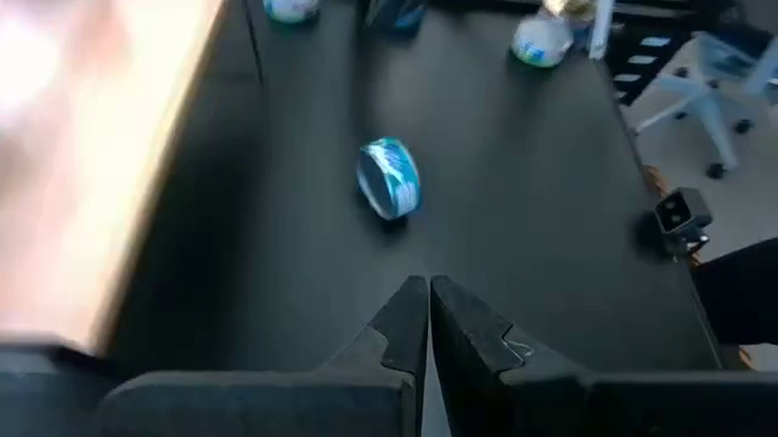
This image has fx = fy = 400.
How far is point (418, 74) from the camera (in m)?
0.57
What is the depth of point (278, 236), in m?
0.42
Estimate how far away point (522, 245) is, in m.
0.46
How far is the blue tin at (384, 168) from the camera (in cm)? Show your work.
Real size ≈ 8.5 cm
Edge pixels: (373, 140), (404, 216)
Size in the image = √((404 - 373)² + (216 - 140)²) = 82 px
Depth = focal length × real size / size in the image = 400 × 8.5 / 82 = 41.5 cm
